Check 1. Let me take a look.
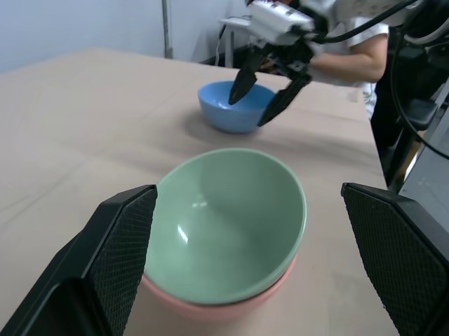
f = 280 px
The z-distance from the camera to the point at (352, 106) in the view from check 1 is 0.593 m.
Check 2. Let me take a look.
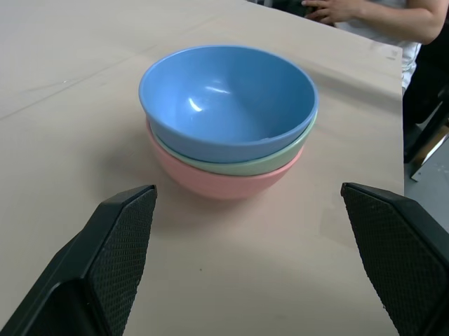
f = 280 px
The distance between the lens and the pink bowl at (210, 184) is 0.194 m.
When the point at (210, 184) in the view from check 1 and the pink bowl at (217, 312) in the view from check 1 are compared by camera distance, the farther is the point at (210, 184) in the view from check 1.
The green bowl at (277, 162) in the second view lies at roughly 0.191 m from the camera.
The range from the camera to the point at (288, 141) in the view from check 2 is 0.186 m.
